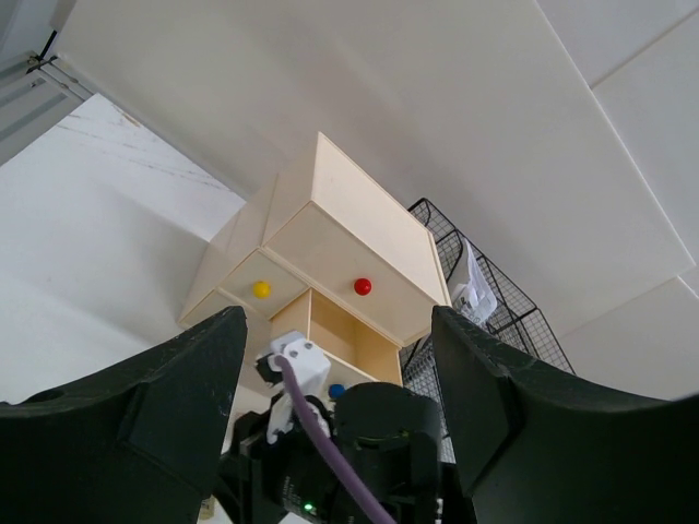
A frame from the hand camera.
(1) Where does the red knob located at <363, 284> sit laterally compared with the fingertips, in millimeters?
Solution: right: 18 millimeters
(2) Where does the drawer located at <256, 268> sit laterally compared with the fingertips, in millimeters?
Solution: left: 96 millimeters
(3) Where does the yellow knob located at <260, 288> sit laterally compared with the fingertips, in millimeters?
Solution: left: 94 millimeters
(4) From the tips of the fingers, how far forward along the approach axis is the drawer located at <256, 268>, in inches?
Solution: about 8.1 inches
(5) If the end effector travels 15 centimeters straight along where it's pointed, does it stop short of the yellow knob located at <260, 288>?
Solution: yes
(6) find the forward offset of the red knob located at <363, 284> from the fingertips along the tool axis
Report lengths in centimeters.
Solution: about 19.8 centimeters
